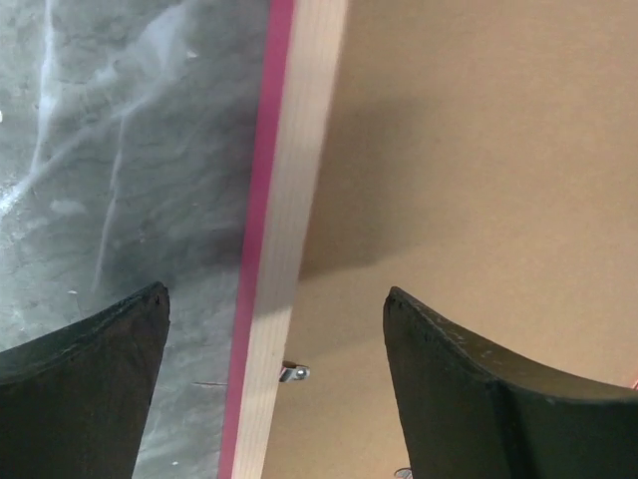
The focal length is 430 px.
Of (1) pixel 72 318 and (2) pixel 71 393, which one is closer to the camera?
(2) pixel 71 393

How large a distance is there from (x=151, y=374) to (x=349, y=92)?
0.105 m

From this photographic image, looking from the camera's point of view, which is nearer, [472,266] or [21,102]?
[21,102]

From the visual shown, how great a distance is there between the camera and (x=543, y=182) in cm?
18.7

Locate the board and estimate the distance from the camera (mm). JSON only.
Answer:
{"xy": [509, 180], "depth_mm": 178}

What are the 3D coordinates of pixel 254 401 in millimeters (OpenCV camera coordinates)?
(-27, 68, 179)

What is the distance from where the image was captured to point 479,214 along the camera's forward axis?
181 mm

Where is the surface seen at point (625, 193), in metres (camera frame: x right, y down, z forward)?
(0.146, -0.022, 0.213)

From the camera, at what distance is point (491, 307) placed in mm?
217

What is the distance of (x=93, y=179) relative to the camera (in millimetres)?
121

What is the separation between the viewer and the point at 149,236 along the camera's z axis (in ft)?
0.448

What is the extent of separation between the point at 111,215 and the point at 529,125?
6.05 inches

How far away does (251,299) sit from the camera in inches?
6.07

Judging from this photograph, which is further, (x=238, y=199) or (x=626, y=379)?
(x=626, y=379)

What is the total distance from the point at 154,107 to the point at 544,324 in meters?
0.229

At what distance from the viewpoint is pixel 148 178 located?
0.128 meters

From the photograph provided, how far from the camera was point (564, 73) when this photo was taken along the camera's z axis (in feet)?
0.533

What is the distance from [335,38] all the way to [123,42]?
0.058m
